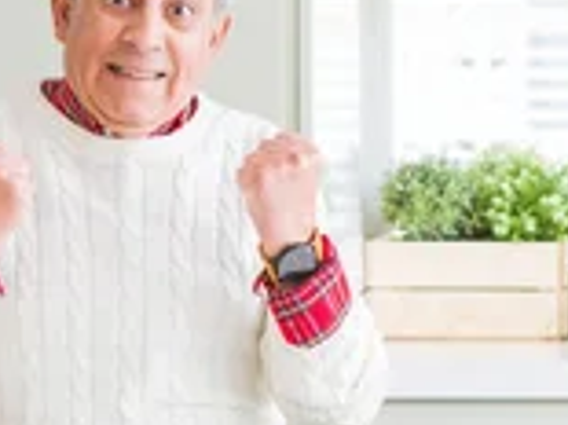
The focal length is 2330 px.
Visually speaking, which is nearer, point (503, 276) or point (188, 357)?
point (188, 357)

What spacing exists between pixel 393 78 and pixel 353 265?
500mm

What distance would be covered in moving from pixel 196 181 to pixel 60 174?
124 mm

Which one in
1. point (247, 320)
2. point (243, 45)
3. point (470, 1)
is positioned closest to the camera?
point (247, 320)

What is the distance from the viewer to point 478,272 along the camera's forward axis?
324 centimetres

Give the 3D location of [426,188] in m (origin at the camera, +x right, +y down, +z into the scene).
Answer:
(0.20, -0.03, 3.31)

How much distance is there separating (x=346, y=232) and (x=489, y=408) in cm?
40

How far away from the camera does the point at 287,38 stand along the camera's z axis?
303cm

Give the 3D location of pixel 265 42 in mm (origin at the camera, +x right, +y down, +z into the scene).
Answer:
(-23, -218, 3015)

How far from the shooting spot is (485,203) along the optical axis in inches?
130

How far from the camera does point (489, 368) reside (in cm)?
300

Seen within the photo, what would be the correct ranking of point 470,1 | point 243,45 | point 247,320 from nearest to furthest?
point 247,320, point 243,45, point 470,1

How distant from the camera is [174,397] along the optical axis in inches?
85.9

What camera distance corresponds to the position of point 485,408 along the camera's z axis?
3.01 metres

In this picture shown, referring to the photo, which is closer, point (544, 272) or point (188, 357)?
point (188, 357)

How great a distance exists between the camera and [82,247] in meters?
2.19

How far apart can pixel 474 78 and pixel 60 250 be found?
158cm

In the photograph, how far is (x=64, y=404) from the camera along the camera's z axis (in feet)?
7.17

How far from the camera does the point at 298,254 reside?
203 cm

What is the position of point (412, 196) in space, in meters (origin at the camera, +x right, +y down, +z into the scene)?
(0.18, -0.02, 3.34)

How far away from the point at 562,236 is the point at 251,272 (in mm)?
1173

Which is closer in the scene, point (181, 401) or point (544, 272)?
point (181, 401)

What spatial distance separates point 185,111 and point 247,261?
0.17 m
